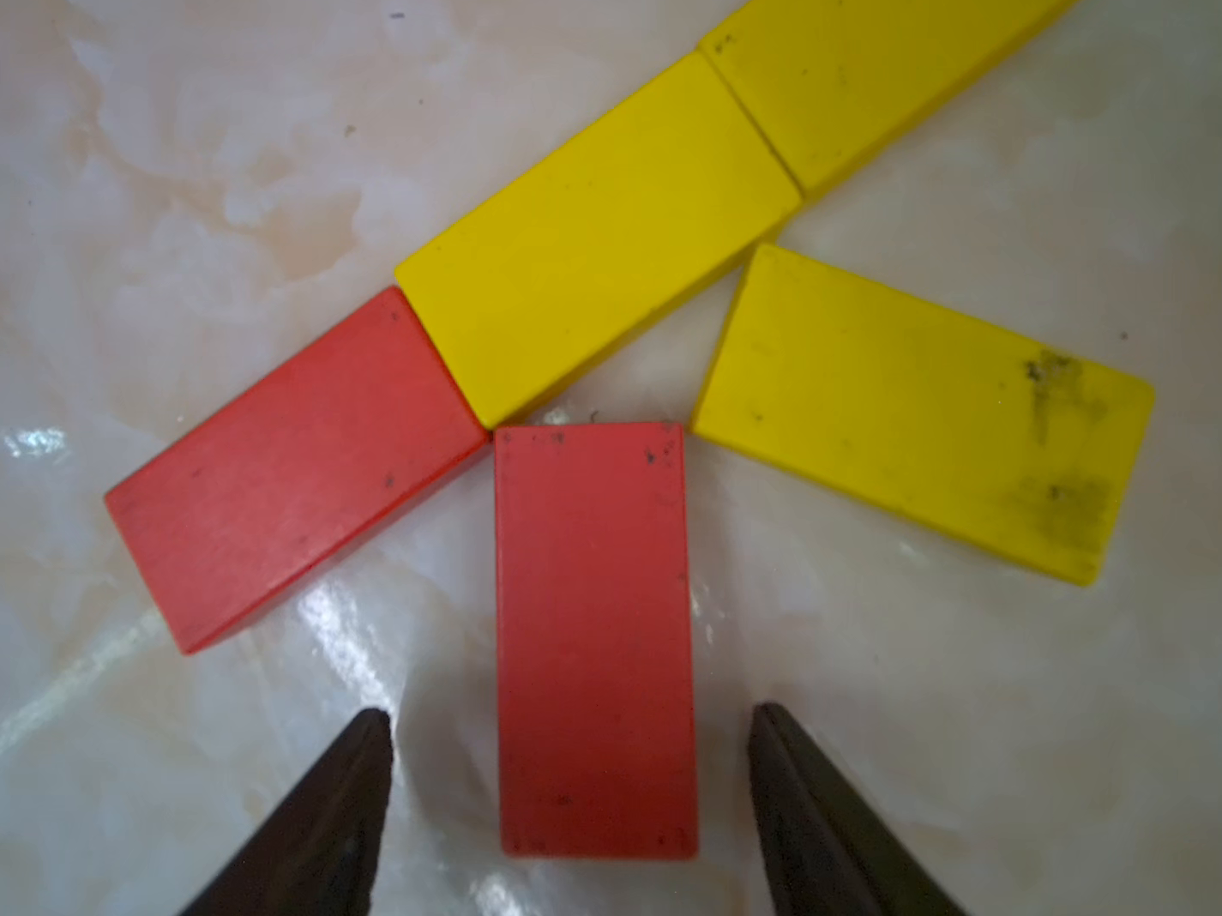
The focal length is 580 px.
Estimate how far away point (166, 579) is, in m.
0.096
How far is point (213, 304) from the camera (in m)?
0.114
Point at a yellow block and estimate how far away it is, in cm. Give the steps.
Location: (870, 390)
Endpoints: (889, 508), (961, 315)
Size in the image = √((961 - 889)² + (508 - 315)²) = 206 px
Physical size ≈ 3.1 cm
Distance = focal length × physical size / size in the image = 580 × 3.1 / 206 = 8.7 cm
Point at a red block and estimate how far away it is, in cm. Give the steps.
Location: (596, 719)
Endpoints: (497, 645), (690, 640)
Size in the image = √((690 - 497)² + (645 - 640)²) = 193 px
Physical size ≈ 2.9 cm
Distance = focal length × physical size / size in the image = 580 × 2.9 / 193 = 8.7 cm
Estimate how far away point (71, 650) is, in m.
0.112
